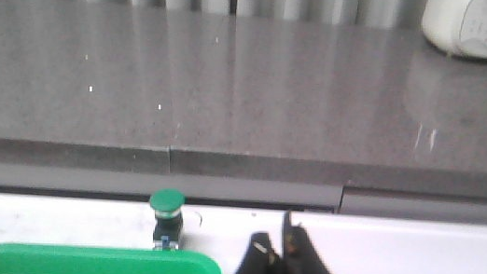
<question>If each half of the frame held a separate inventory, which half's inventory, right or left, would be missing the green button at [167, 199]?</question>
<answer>right</answer>
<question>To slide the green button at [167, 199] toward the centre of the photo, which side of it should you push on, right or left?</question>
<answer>left</answer>
